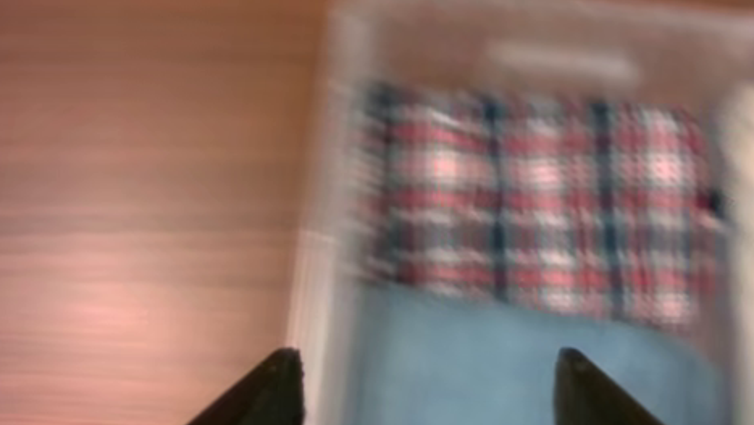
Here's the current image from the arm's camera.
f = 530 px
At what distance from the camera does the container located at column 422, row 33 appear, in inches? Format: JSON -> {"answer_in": 12.6}
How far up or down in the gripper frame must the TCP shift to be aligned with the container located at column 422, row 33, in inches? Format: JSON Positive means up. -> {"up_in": 0.6}
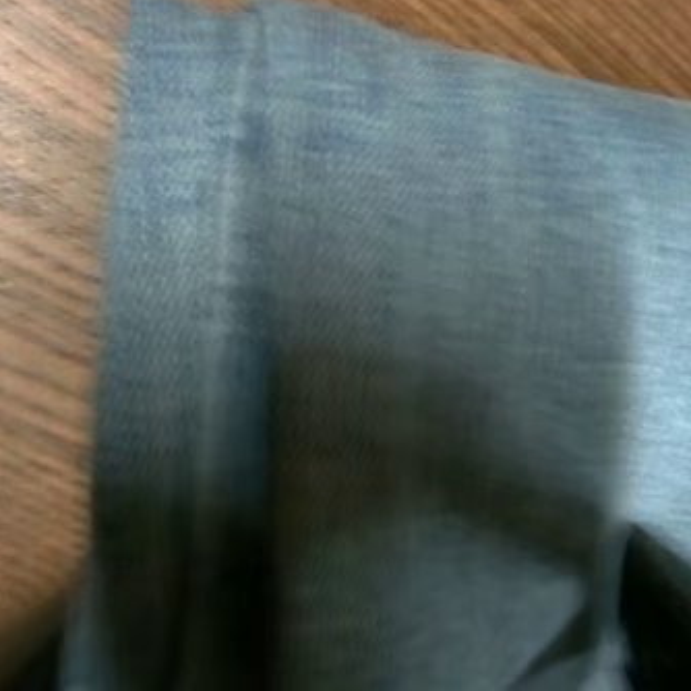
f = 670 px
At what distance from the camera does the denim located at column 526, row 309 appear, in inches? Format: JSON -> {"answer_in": 4.0}
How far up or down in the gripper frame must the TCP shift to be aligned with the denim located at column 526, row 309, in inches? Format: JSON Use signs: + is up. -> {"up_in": 1.2}
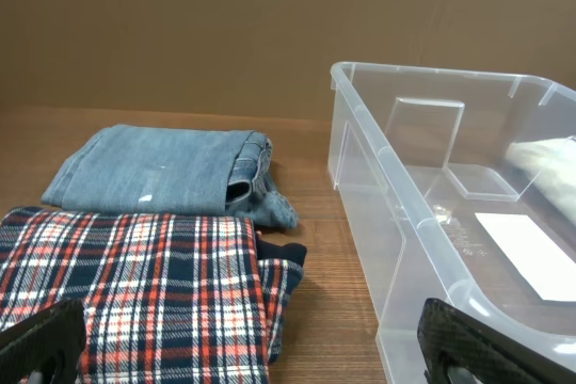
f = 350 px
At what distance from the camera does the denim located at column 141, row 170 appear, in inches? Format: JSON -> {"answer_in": 14.6}
